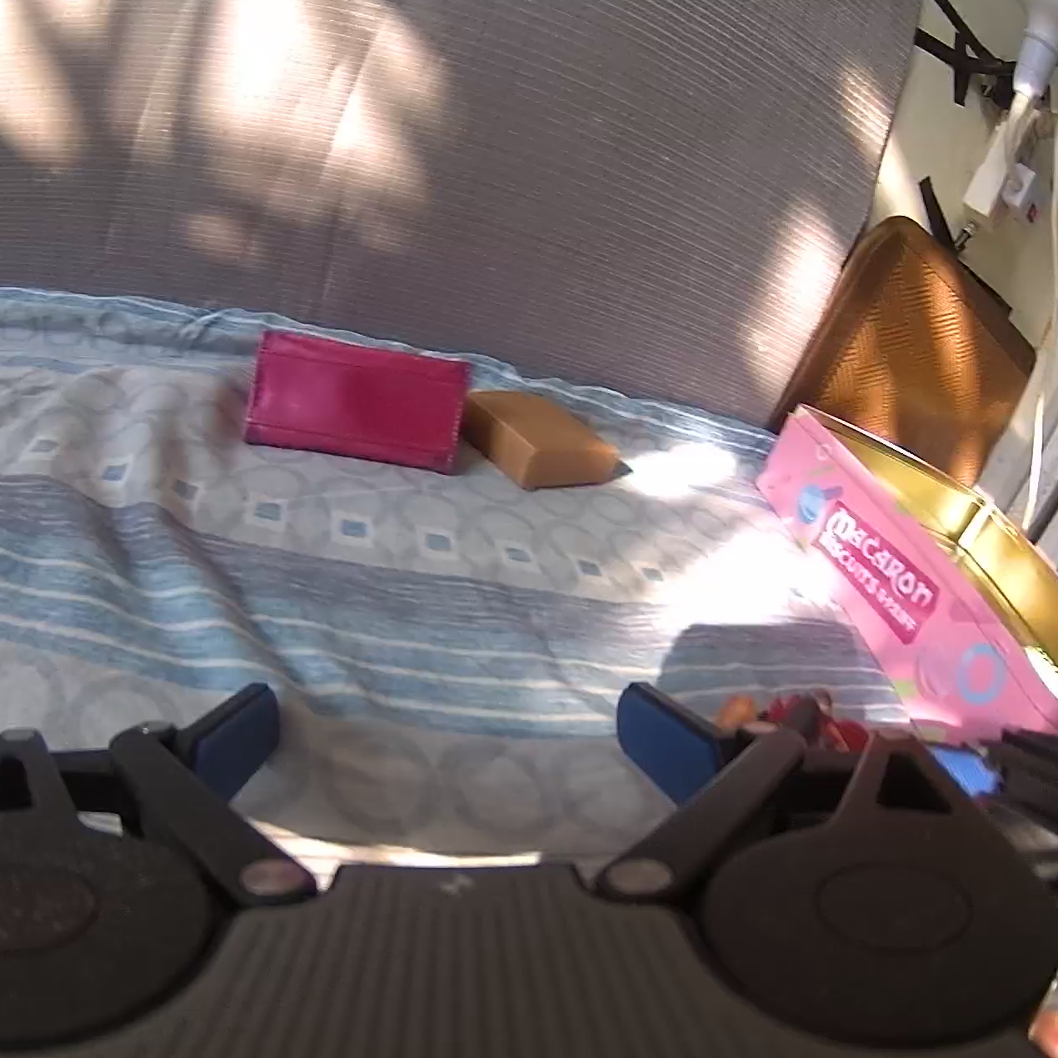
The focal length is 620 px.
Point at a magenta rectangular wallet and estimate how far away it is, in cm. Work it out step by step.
Pixel: (337, 397)
Edges: (252, 384), (459, 420)
Apparent span = sqrt((459 - 252)^2 + (420 - 384)^2) = 210 px
True span: about 9.6 cm
Distance = focal length * true span / apparent span = 620 * 9.6 / 210 = 28.3 cm
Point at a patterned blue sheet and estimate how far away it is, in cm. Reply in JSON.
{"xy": [27, 518], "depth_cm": 17.5}
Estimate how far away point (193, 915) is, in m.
0.05
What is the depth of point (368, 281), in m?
0.34
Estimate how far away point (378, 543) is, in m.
0.23
